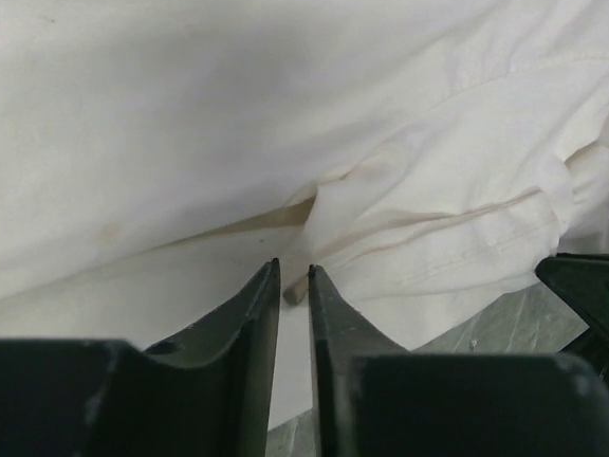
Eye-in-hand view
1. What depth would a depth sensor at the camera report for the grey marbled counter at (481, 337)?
11.2 inches
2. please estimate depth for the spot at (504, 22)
7.6 inches
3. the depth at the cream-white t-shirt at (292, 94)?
6.2 inches
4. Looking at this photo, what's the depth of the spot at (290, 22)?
5.9 inches
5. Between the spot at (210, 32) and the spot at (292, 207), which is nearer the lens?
The spot at (210, 32)
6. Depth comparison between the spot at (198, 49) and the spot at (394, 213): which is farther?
The spot at (394, 213)
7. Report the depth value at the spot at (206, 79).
5.6 inches
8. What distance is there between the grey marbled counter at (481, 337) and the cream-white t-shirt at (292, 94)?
8.7 inches
